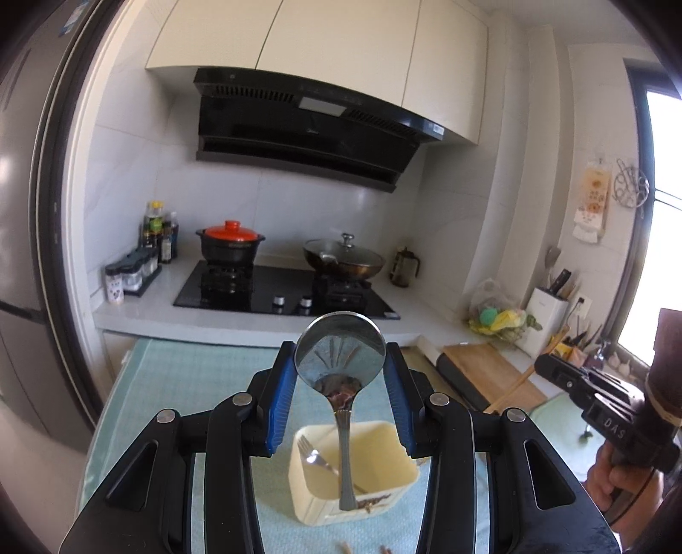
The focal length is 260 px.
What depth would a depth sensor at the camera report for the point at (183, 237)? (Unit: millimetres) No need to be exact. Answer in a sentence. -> Seen from the camera, the point at (183, 237) lies at a depth of 1011 mm.
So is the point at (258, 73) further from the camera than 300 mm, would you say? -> yes
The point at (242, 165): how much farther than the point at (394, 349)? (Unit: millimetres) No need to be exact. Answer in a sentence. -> In this image, the point at (242, 165) is behind the point at (394, 349) by roughly 878 mm.
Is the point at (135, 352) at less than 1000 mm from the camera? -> yes
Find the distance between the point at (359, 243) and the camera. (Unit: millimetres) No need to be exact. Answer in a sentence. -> The depth of the point at (359, 243) is 1281 mm.
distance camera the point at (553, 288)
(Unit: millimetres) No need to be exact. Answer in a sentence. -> The point at (553, 288) has a depth from the camera of 734 mm.
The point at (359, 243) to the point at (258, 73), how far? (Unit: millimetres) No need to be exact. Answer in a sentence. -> The point at (359, 243) and the point at (258, 73) sit about 894 mm from each other.
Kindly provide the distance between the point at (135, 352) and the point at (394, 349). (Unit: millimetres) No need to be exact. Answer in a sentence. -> The actual distance between the point at (135, 352) and the point at (394, 349) is close to 678 mm.
